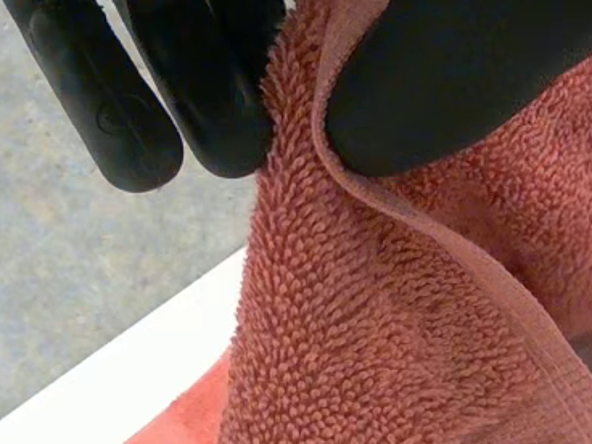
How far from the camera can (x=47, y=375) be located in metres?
0.635

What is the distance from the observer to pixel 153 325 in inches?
23.97

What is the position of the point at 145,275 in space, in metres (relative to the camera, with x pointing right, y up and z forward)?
(-0.153, -0.054, 0.649)

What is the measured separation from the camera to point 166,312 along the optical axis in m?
0.621

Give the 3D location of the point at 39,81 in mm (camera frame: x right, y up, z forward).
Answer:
(-244, 134, 595)

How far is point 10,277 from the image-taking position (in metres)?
0.613

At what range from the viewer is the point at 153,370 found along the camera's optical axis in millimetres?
507

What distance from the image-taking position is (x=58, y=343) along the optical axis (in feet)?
2.079

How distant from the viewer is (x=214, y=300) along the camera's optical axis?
575 mm

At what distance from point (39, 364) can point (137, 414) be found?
22.9 cm

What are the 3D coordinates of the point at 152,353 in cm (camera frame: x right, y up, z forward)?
(-12.2, -11.0, 54.4)

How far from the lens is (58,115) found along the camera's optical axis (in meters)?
0.604

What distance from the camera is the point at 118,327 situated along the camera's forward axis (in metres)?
0.648
